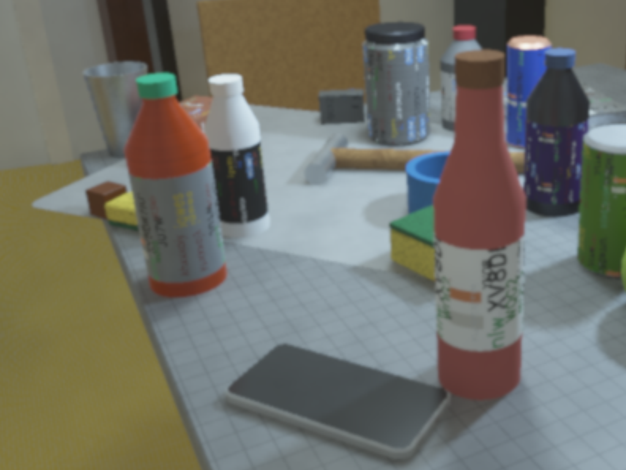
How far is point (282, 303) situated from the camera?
2.230ft

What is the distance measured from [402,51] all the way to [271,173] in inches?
8.67

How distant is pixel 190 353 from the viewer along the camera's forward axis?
2.045 feet

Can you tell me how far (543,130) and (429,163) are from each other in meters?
0.136

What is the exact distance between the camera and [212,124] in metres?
0.765

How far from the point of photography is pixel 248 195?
789 mm

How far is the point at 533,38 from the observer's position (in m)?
0.940

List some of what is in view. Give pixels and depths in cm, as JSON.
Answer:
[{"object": "can", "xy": [617, 193], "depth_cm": 62.4}, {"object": "bottle", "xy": [174, 193], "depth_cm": 66.4}]

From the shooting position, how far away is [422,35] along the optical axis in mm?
973

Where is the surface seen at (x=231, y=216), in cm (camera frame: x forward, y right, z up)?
(79.7, -7.9, 1.9)

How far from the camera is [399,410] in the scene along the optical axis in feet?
1.706

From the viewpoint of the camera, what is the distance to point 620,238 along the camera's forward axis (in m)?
0.640

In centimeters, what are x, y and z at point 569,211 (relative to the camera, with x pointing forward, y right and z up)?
(78.2, 26.3, 2.4)

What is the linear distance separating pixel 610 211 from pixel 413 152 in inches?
12.83
